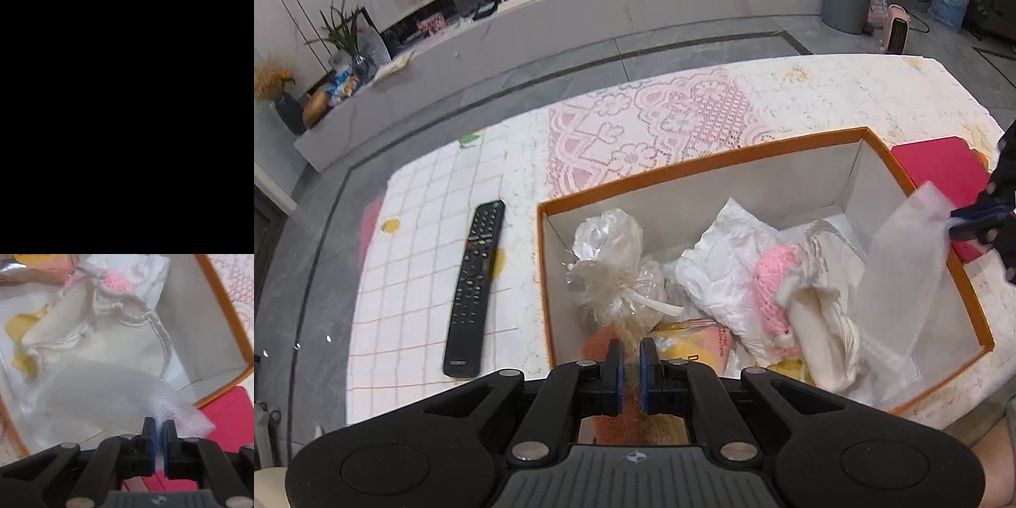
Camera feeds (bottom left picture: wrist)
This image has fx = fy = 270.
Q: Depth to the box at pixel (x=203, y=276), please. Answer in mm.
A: The camera is 239 mm from the box at pixel (x=203, y=276).
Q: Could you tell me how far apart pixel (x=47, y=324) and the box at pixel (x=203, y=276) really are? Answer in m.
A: My estimate is 0.152 m.
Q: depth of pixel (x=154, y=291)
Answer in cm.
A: The depth is 27.6 cm.
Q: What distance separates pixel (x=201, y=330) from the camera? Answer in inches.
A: Its depth is about 10.6 in.
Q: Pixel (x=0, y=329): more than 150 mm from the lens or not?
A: Yes
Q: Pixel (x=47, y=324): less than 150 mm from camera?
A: No
